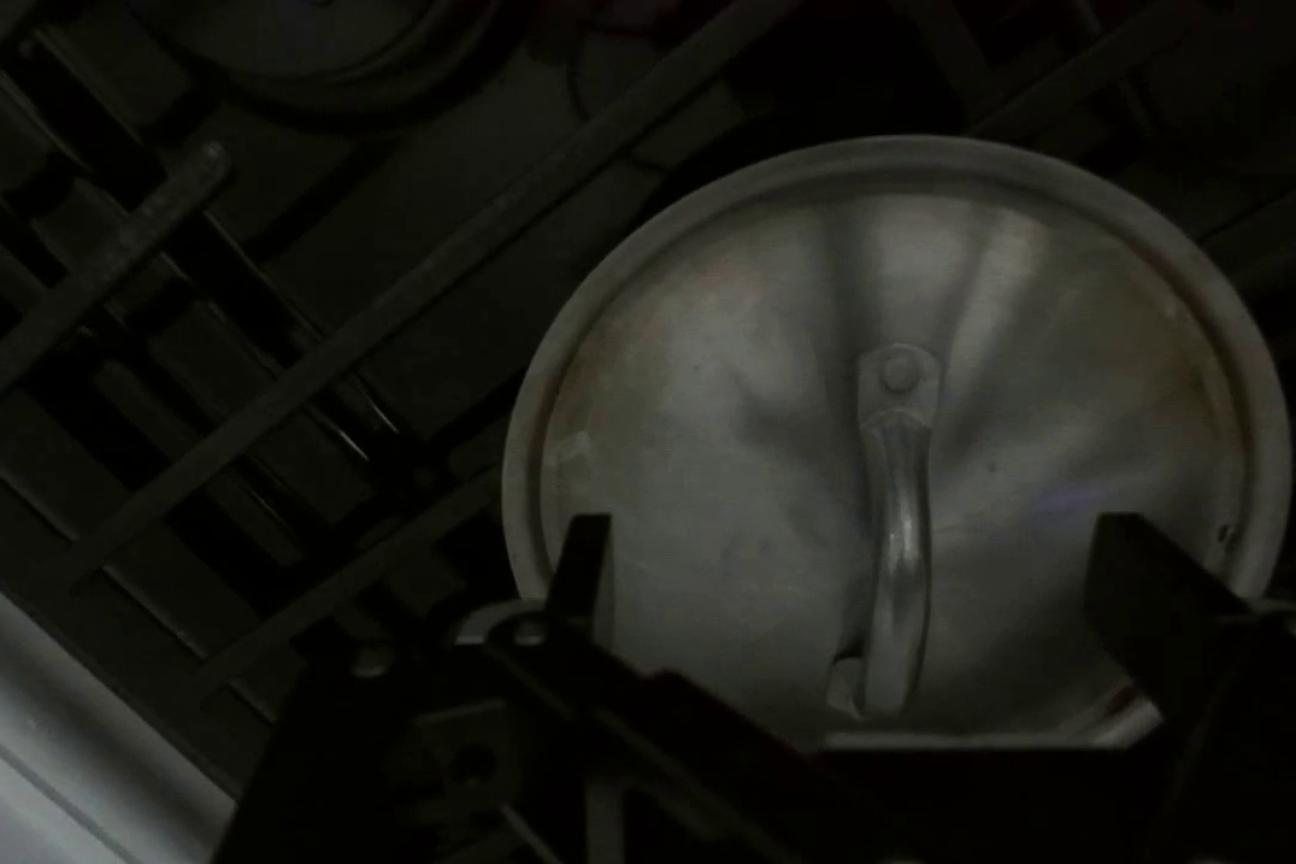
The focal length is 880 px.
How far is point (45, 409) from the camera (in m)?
0.251
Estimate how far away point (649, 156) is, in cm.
20.5
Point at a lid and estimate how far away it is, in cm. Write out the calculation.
Location: (908, 357)
Edge pixels: (508, 438), (1286, 438)
Apparent size = 1286 − 508 = 778 px
Real size ≈ 17.1 cm
Distance = focal length × real size / apparent size = 880 × 17.1 / 778 = 19.3 cm
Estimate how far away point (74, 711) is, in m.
0.314
